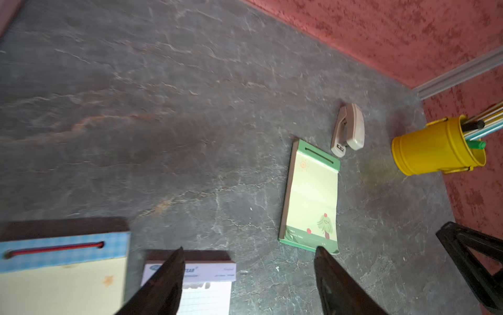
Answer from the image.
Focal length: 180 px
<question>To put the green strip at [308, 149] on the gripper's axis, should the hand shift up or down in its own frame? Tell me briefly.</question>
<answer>Go down.</answer>
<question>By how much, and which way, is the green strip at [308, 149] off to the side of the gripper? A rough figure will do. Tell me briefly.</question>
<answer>My estimate is 10 centimetres right.</answer>
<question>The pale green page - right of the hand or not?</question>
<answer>yes</answer>
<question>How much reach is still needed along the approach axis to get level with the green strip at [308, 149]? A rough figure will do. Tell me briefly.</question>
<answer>It's 20 centimetres.</answer>
